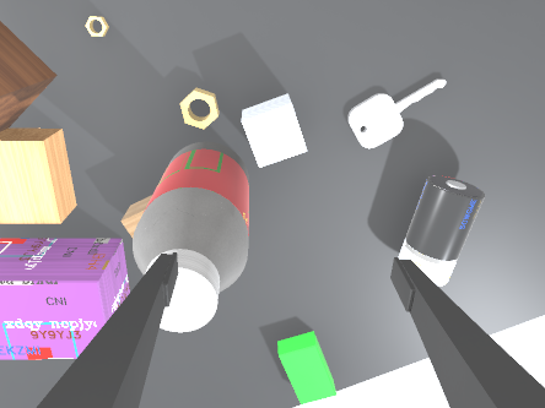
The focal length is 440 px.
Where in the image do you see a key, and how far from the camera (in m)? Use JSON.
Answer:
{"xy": [384, 115], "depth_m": 0.255}

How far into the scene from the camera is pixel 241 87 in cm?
24.8

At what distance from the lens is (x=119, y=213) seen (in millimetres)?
278

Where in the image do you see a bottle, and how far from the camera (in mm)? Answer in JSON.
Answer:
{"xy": [197, 229], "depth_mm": 176}

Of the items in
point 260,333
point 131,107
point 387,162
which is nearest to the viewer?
point 131,107

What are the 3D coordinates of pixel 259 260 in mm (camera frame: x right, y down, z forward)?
(-9, 39, 297)

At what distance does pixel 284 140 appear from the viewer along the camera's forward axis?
23.3cm

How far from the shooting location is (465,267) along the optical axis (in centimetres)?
30.6

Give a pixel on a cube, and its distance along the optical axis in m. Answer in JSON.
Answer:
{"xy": [273, 130], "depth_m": 0.231}

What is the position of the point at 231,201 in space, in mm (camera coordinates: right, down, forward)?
(-19, -1, 200)

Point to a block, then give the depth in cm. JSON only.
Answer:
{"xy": [22, 177], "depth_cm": 23.8}

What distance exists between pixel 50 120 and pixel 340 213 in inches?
7.33

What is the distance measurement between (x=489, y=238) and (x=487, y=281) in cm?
3.5

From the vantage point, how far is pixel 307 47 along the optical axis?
0.790 feet

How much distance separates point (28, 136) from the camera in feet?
0.776

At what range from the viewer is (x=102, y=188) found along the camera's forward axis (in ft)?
0.886

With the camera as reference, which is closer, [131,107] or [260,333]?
[131,107]

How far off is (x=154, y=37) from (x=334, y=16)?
9.8cm

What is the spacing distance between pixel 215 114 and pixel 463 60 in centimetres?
14.2

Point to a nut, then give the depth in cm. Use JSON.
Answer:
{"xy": [195, 119], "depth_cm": 24.7}

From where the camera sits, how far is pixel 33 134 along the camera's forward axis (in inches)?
9.50

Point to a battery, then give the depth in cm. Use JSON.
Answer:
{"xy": [441, 226], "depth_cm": 25.6}

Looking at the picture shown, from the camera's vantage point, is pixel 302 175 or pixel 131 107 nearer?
pixel 131 107
